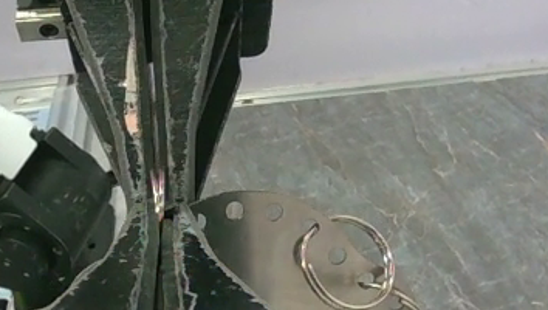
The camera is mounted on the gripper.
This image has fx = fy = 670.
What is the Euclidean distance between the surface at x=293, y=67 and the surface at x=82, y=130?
9.9 inches.
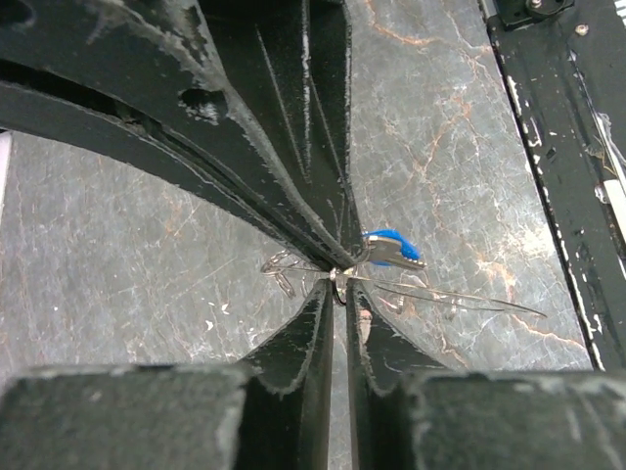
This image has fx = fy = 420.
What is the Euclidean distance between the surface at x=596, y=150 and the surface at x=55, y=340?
24.8 inches.
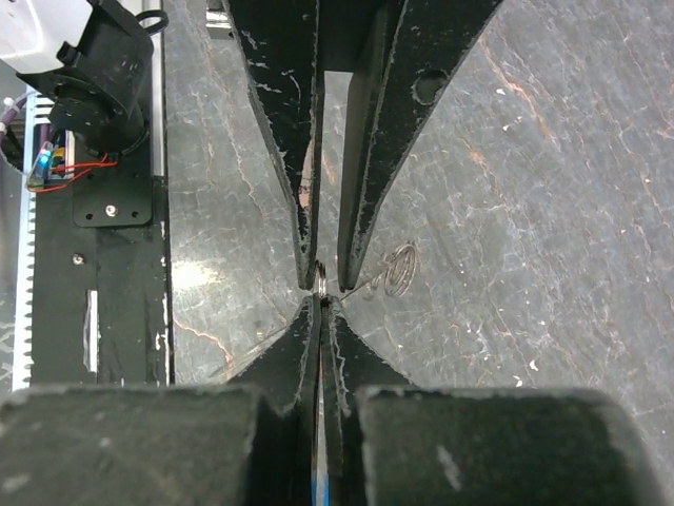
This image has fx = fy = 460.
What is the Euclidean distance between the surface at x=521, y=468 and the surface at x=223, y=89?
19.8 inches.
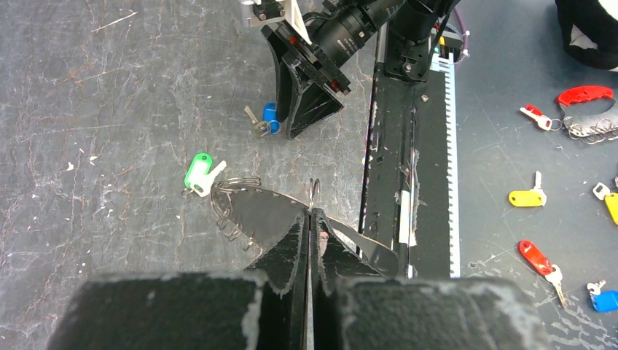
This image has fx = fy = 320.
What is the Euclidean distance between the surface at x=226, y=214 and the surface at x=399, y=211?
8.5 inches.
